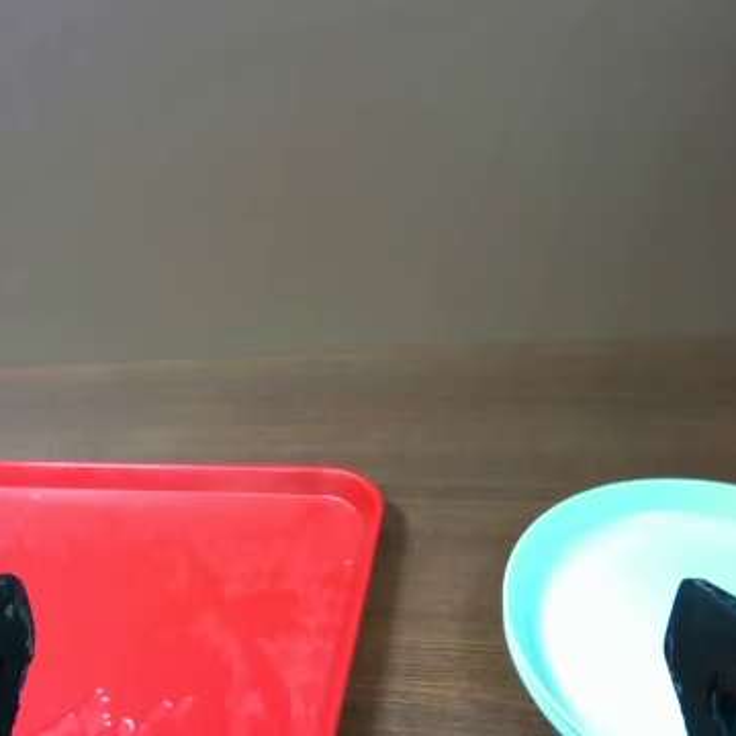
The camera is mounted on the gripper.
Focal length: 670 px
- how much to nudge the hand left or right for the tray at (189,565)
Measure in metres. Round it.
- left: 0.09 m
- Should the end effector go left or right so it's aligned with the plate at (638,534)?
- right
- Moving forward 0.33 m along where it's aimed, does the hand stay short of the tray at (189,565)? Return a boolean.
- false
- Would a 0.3 m advance of the TCP along its approach vector fall short of the plate at (638,534)? Return a boolean.
- false
